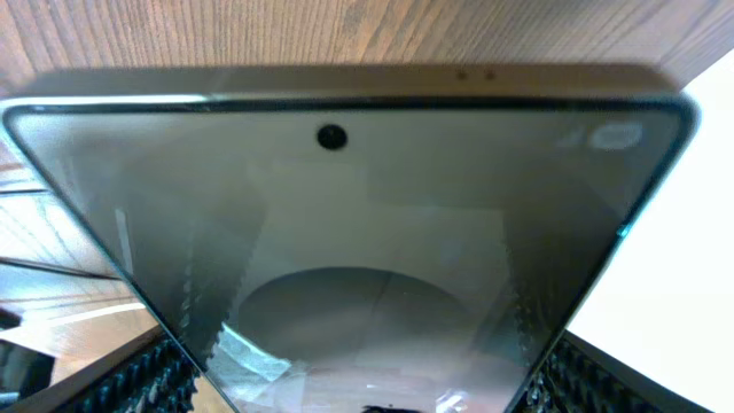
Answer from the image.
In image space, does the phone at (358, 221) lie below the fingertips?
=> No.
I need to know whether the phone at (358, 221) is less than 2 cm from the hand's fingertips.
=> No.
